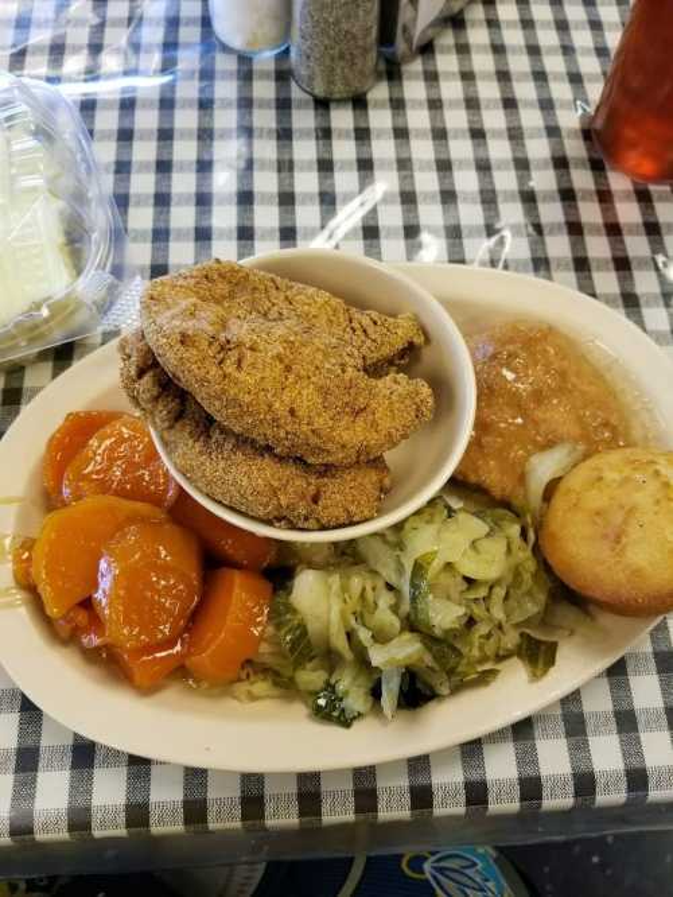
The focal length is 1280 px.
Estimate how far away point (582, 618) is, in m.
0.535
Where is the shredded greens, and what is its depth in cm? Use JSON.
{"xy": [408, 613], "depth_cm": 52.4}
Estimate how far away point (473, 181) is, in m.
0.694
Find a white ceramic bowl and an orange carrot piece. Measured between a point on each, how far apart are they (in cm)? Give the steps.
White ceramic bowl: at (431, 365), depth ≈ 53.5 cm
Orange carrot piece: at (80, 547), depth ≈ 52.1 cm
Difference across the image ≈ 16.2 cm
Depth difference = 53.5 - 52.1 = 1.4 cm
Distance = √(difference across the image² + depth difference²) = √(16.2² + 1.4²) = 16.3 cm
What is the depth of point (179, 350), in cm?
46.8
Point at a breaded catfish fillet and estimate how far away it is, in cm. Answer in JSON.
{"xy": [287, 361], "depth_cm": 48.1}
